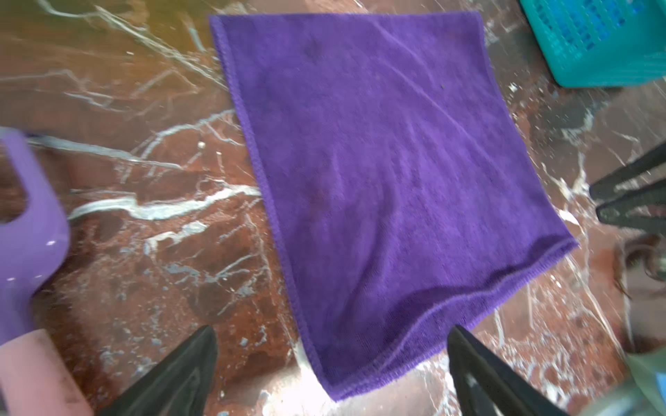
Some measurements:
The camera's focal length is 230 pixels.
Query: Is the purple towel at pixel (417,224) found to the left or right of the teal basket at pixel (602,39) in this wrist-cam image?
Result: Left.
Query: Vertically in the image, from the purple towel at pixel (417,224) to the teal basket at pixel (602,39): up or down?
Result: Up.
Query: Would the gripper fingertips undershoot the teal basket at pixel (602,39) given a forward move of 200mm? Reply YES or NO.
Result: YES.
